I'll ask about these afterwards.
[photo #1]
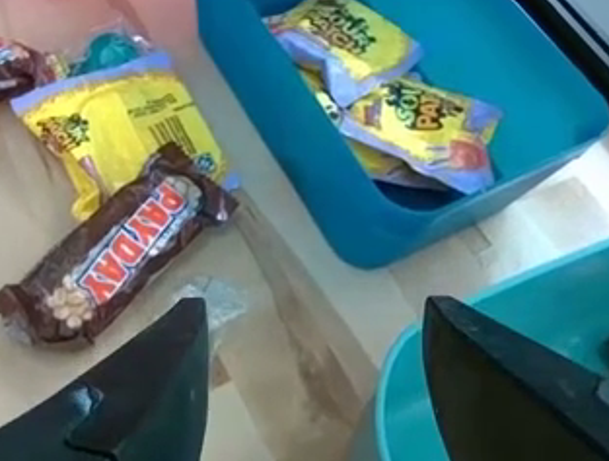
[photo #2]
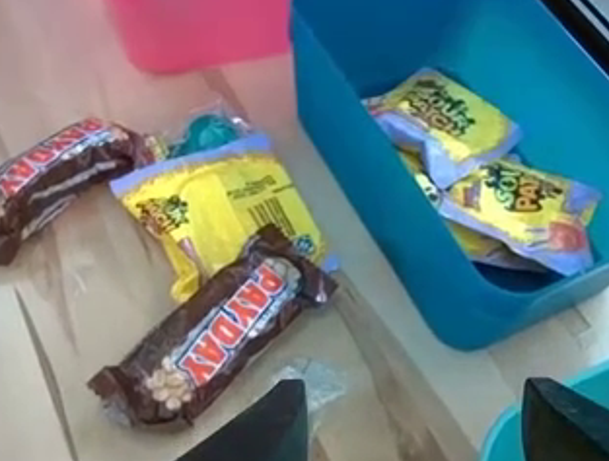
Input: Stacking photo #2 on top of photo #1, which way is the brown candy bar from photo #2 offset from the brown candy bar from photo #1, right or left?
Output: right
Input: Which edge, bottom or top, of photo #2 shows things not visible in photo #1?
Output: top
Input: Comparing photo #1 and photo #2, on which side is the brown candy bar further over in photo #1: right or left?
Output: left
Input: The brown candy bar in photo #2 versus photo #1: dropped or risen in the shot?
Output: dropped
